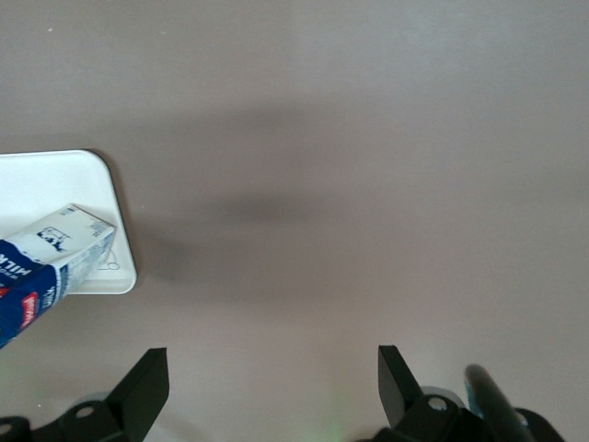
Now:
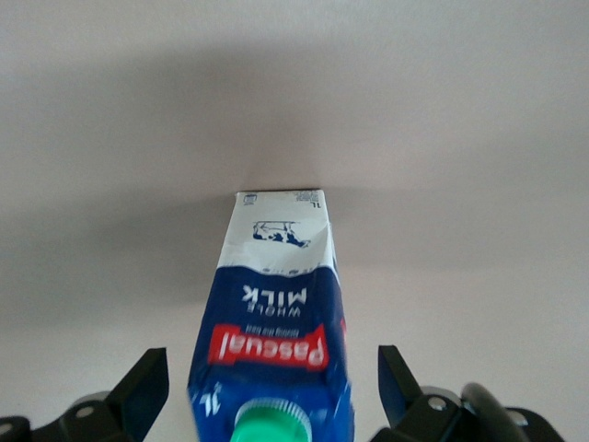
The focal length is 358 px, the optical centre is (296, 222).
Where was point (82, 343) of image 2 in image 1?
[277, 296]
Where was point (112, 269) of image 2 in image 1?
[319, 239]
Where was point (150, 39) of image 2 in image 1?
[392, 87]
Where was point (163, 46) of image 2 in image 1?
[399, 91]
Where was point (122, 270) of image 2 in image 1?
[326, 240]
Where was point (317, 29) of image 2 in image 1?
[501, 86]
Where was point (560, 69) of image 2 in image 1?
out of view
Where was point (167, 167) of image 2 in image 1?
[379, 168]
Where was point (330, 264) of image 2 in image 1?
moved
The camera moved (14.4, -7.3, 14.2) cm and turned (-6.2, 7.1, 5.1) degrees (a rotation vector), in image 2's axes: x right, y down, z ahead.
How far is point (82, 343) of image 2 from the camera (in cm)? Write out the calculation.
Same point in image 1: (277, 296)
Lens distortion: small
Without the rotation = (277, 296) rotated by (6.2, -7.1, -5.1) degrees = (238, 260)
Shift in x = 238 − 82 = 156 px
Pixels from centre = 238 − 296 = -58 px
Depth = (focal length × move right − pixels from centre × move ahead) ÷ shift = (358 × 14.4 − (-58) × 14.2) ÷ 156 = (5155.2 − (-823.6)) ÷ 156 = 5978.8 ÷ 156 = 38.3 cm
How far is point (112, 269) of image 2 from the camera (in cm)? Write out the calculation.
Same point in image 1: (319, 239)
Lens distortion: small
Without the rotation = (319, 239) rotated by (6.2, -7.1, -5.1) degrees = (274, 200)
Shift in x = 274 − 112 = 162 px
Pixels from centre = 274 − 296 = -22 px
Depth = (focal length × move right − pixels from centre × move ahead) ÷ shift = (358 × 14.4 − (-22) × 14.2) ÷ 162 = (5155.2 − (-312.4)) ÷ 162 = 5467.6 ÷ 162 = 33.8 cm
